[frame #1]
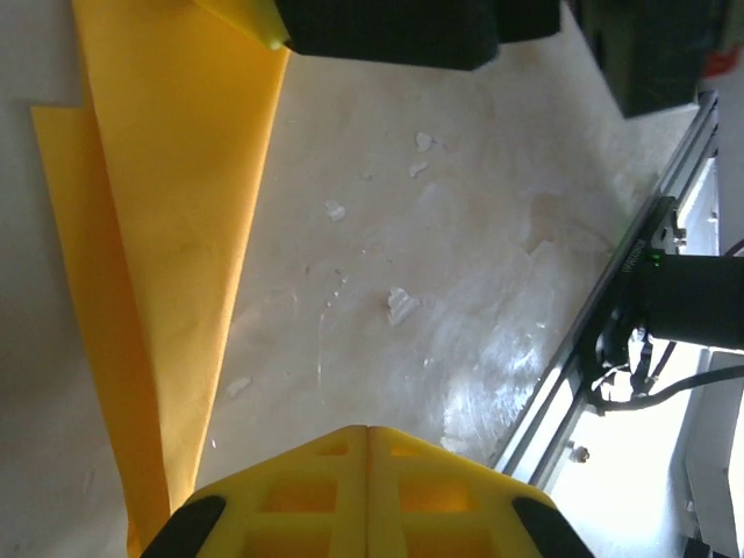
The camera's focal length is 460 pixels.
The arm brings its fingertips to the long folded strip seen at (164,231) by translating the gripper 4.5 cm left, 3.8 cm up and 2.5 cm forward.
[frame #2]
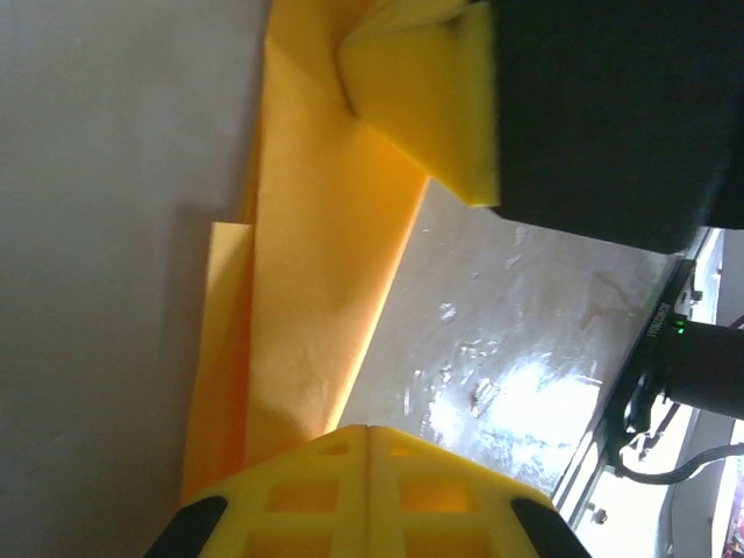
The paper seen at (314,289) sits 3.5 cm from the gripper's fingertips.
